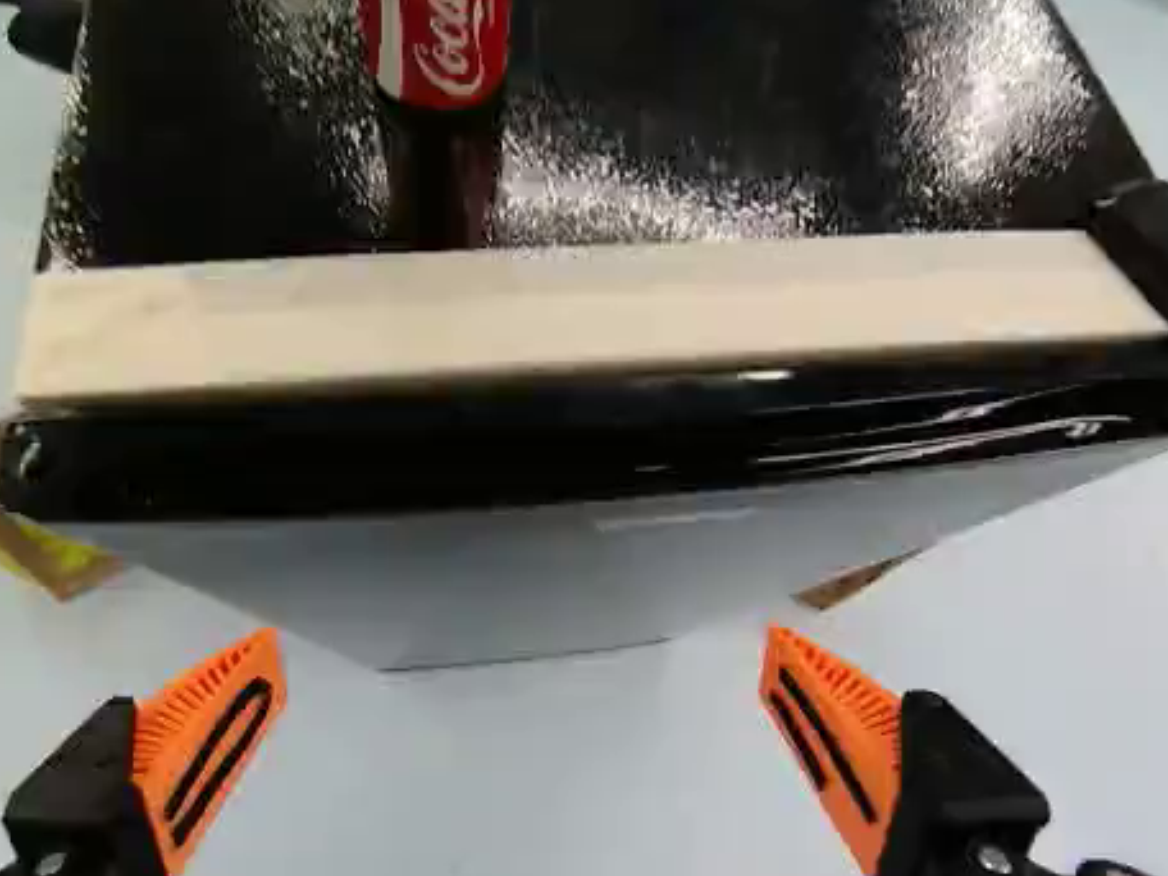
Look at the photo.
Q: Give me the longest visible dimension of the pale strip. Tell me briefly.
A: About 43.3 centimeters.
Q: Please report the distance between the lens and the pale strip. Tell me briefly.
A: The camera is 22.6 centimeters from the pale strip.
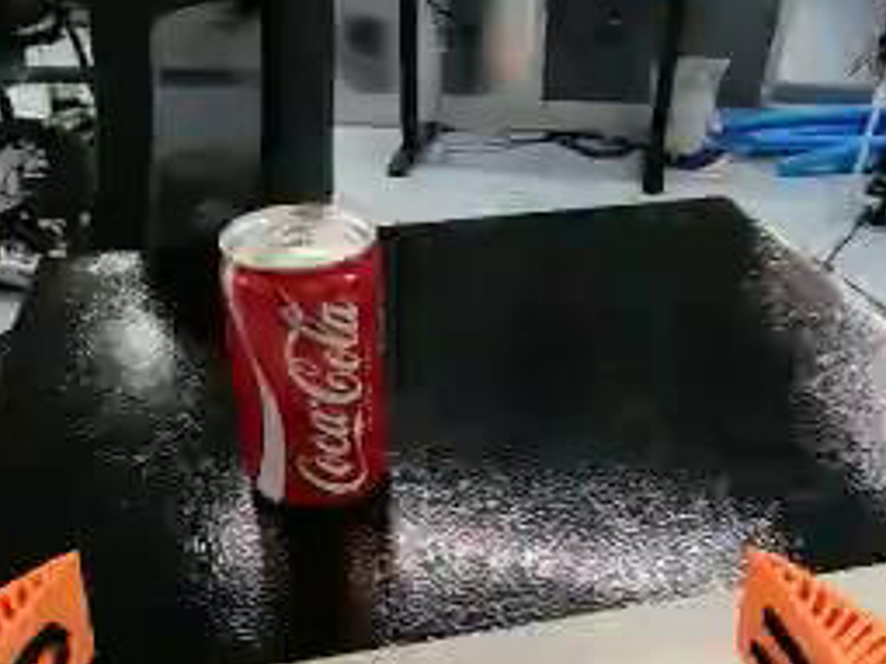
Q: Give me the longest visible dimension of the red drink can. Tell me briefly.
A: About 11.3 centimeters.
Q: Please report the distance between the lens and the red drink can. Tell me briefly.
A: The camera is 28.6 centimeters from the red drink can.
